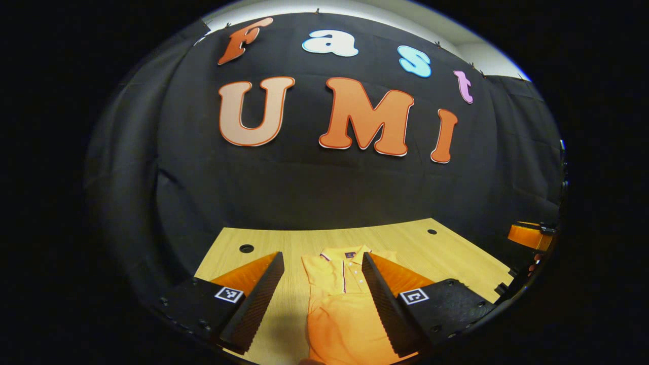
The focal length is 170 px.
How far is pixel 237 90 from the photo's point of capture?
385mm

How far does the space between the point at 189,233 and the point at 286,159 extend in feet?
1.942

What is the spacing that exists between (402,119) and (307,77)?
371mm

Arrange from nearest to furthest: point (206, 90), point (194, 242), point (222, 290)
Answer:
point (222, 290) < point (206, 90) < point (194, 242)

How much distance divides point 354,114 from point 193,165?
604mm

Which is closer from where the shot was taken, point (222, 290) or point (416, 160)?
point (222, 290)

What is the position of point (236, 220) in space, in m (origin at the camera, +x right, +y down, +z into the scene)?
(-0.346, 0.157, 0.558)

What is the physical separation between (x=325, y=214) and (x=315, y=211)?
0.134 ft

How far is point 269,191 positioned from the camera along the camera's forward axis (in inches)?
21.13

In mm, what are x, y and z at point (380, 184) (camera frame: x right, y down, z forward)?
(214, -4, 594)

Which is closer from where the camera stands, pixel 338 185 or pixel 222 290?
pixel 222 290

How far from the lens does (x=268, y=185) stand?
52.8 centimetres

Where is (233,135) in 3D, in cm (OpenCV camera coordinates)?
(-29.3, -18.4, 44.4)

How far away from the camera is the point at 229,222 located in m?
0.557

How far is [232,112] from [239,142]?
0.388ft

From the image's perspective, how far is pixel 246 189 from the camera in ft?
1.708

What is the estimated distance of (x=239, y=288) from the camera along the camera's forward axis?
0.074 meters

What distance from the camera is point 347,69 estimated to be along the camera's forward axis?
0.414m

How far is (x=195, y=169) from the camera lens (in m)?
0.457

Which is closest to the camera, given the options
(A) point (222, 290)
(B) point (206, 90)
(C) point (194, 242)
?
(A) point (222, 290)

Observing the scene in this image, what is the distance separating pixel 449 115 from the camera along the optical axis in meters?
0.479

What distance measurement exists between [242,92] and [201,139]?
0.231m

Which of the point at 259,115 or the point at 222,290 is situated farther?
the point at 259,115
